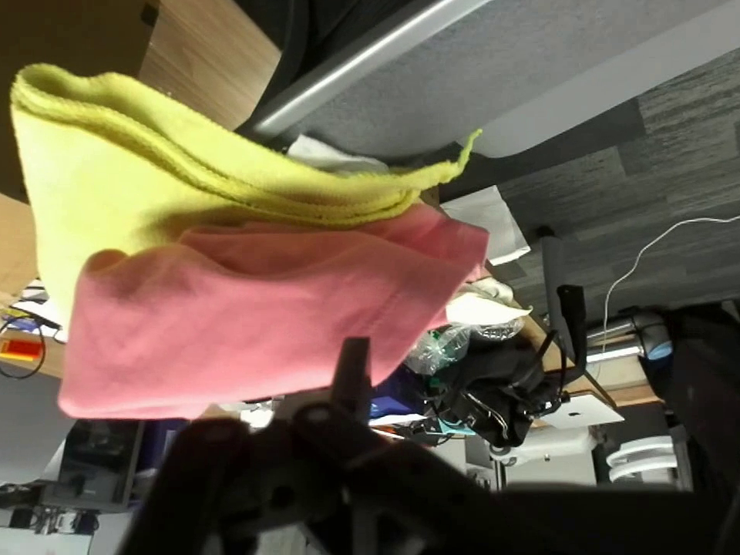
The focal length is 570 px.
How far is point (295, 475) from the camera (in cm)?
11.1
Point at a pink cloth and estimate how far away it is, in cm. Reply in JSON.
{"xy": [217, 317], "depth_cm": 19.0}
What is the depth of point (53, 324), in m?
1.16
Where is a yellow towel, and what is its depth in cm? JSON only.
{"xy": [139, 172], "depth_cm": 22.6}
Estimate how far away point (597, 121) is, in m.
1.63
